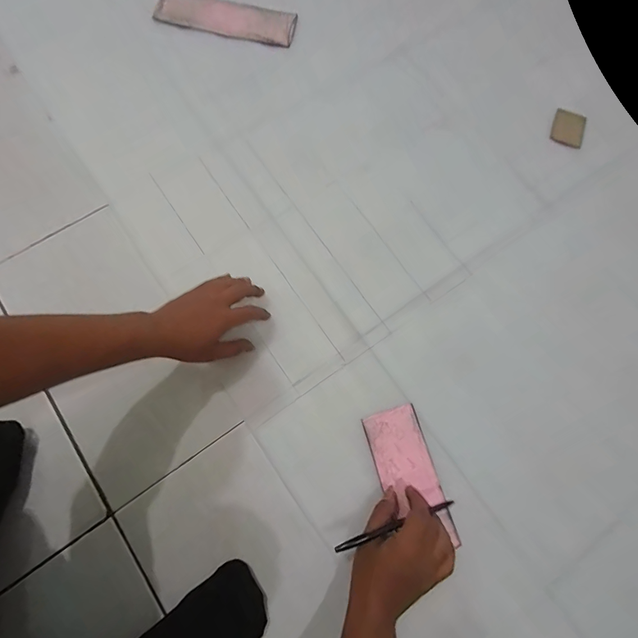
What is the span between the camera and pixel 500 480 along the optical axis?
61.5 centimetres

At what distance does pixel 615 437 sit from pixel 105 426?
0.760 m

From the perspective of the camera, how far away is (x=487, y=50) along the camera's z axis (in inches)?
26.34

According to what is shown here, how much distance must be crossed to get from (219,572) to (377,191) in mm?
589

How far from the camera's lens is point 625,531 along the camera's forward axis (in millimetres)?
465

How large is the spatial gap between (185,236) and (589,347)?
0.770 meters

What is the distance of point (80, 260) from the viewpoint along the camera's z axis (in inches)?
23.28

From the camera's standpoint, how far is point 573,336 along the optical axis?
693 mm

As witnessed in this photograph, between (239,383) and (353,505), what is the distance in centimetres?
22.5

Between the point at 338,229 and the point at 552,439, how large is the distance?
0.509 m

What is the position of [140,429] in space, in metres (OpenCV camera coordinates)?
(-0.245, 0.151, 0.497)

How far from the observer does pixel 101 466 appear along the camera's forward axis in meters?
0.484

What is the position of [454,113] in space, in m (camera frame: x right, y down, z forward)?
(0.242, -0.368, 0.647)

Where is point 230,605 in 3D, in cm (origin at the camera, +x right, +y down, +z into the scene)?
(-10.5, 34.0, 43.1)

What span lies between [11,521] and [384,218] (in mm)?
659

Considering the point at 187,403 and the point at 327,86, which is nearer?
the point at 187,403

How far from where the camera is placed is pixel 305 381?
1.699ft

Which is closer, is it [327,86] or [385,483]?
[385,483]

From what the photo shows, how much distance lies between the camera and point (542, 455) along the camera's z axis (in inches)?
23.98

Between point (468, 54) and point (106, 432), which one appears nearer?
point (106, 432)

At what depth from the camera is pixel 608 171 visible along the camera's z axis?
0.633 m
